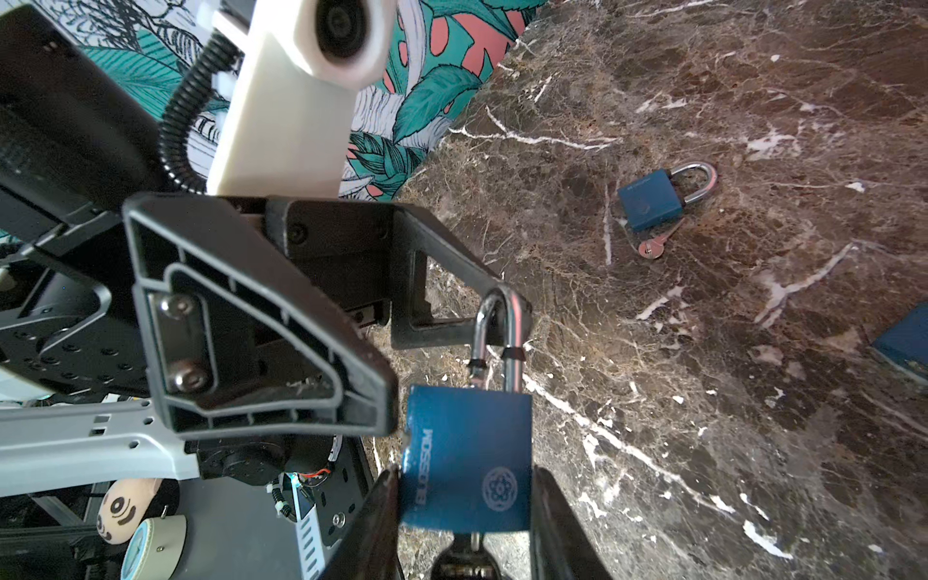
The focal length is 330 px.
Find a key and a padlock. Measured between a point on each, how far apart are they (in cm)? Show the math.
Key: pixel (652, 246), depth ~ 27.8 cm
Padlock: pixel (652, 204), depth ~ 27.8 cm
Offset across the image ~ 3.4 cm
Depth offset = 27.8 - 27.8 = 0.0 cm
Distance = sqrt(offset across the image**2 + depth offset**2) = sqrt(3.4**2 + 0.0**2) = 3.4 cm
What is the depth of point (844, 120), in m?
0.235
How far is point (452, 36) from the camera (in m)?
0.517
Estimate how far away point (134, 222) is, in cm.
7.8
